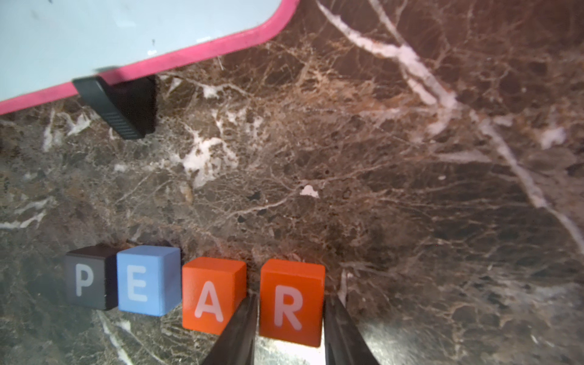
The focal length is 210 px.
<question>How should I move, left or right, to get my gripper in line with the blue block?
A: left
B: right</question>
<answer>A: left</answer>
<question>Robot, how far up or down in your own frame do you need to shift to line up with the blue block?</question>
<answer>Up by 0.5cm.</answer>
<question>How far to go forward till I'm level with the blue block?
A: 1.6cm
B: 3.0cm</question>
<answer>A: 1.6cm</answer>
